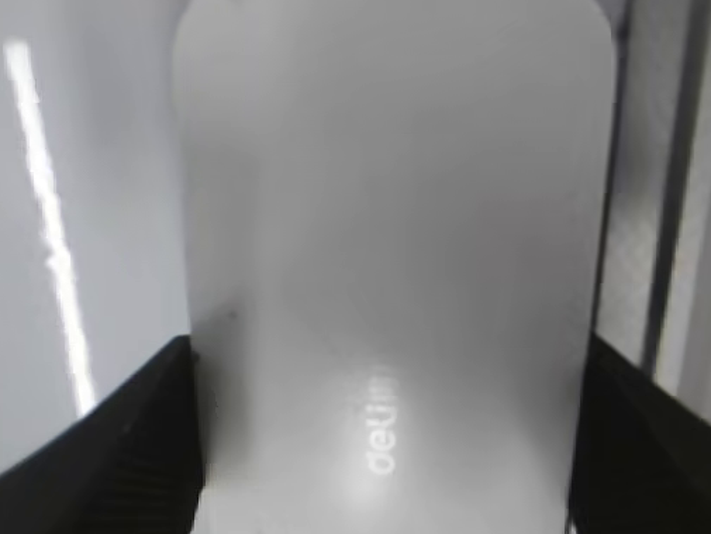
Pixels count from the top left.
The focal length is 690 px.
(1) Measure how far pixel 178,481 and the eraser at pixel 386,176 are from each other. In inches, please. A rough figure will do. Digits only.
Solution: 2
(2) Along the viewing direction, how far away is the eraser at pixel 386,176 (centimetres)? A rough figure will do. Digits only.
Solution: 10
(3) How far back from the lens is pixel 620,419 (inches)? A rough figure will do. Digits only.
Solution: 4
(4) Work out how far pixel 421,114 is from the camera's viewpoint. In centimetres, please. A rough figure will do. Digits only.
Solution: 10
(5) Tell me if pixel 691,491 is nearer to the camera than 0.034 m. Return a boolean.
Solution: false
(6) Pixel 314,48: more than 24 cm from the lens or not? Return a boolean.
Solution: false
